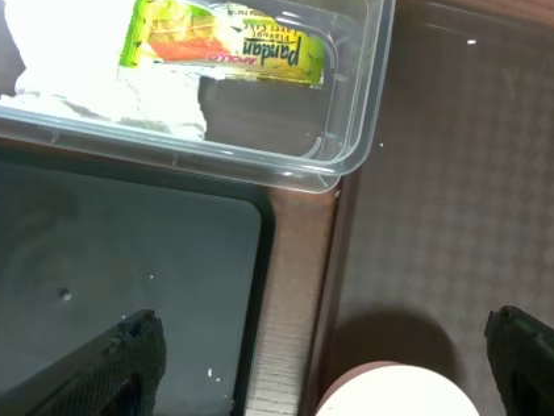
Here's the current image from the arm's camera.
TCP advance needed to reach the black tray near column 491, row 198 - 22.7 cm
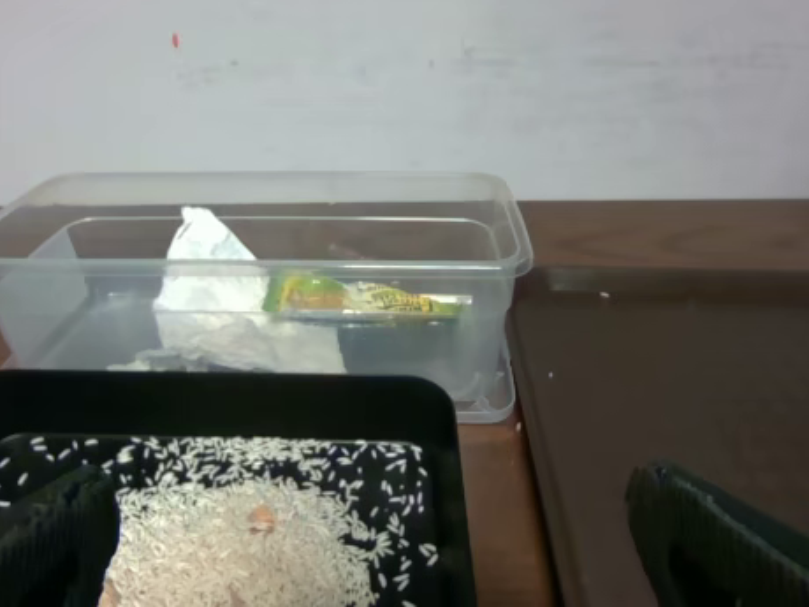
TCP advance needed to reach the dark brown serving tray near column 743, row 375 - 23.2 cm
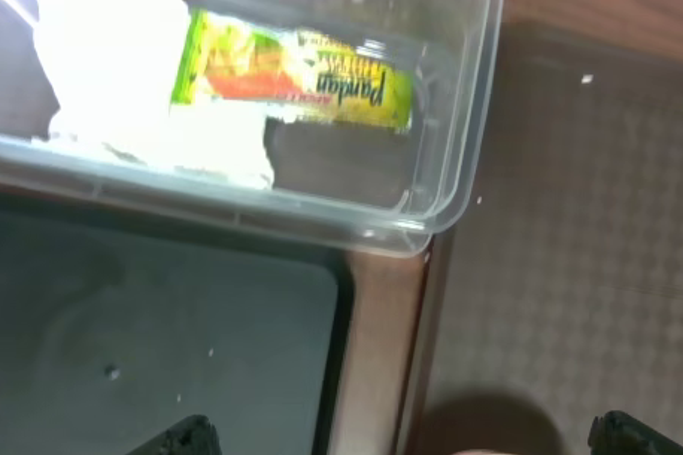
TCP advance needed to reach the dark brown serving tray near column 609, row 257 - 22.7 cm
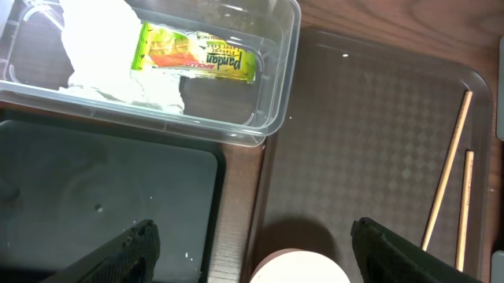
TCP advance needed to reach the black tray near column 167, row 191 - 17.3 cm
